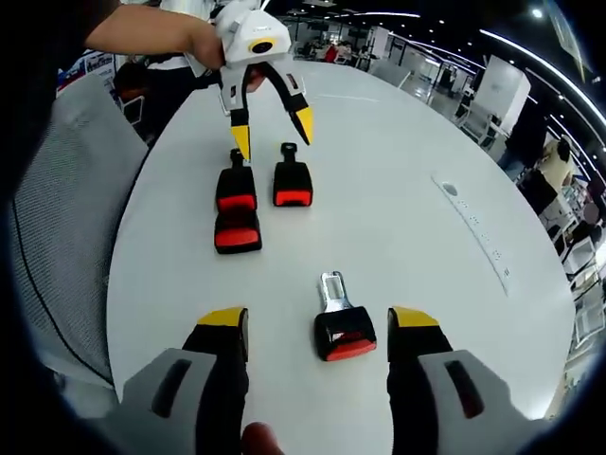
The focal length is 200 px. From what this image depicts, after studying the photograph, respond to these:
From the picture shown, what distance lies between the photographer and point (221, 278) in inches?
7.78

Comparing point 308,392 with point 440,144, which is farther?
point 440,144

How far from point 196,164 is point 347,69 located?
1472 millimetres

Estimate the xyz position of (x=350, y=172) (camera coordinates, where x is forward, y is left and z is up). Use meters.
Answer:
(0.337, -0.074, 0.096)

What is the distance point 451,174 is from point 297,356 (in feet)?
1.696

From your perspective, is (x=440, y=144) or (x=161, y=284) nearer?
(x=161, y=284)

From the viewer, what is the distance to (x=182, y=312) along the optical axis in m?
0.166

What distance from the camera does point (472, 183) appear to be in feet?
1.357

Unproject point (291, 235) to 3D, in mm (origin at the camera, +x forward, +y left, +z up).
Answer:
(244, 21, -9)

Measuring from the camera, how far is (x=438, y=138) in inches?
21.93

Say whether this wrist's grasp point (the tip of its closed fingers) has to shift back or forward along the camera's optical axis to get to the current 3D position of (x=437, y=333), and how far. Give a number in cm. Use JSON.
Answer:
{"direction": "back", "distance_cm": 5.8}

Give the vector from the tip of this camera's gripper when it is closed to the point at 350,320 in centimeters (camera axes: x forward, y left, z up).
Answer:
(3.5, -3.3, -2.0)

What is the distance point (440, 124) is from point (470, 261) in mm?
735

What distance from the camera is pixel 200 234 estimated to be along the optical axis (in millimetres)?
226

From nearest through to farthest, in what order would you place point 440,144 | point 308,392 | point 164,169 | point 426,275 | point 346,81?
point 308,392
point 426,275
point 164,169
point 440,144
point 346,81

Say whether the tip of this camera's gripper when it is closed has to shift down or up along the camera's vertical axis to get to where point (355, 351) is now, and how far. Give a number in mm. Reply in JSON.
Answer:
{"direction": "down", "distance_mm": 45}

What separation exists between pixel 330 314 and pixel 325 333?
1.8 centimetres

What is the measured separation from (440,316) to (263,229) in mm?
254

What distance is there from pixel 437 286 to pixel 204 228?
317mm

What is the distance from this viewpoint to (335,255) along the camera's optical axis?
9.25 inches

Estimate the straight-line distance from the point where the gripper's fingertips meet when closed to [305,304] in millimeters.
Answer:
71

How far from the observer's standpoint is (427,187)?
0.356 m

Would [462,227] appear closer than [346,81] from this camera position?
Yes

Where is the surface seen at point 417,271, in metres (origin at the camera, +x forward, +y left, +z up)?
(0.236, -0.144, -0.058)

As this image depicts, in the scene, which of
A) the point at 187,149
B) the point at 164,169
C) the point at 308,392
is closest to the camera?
the point at 308,392

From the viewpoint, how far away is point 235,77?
0.180 meters

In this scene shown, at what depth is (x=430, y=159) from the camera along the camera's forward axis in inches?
17.03
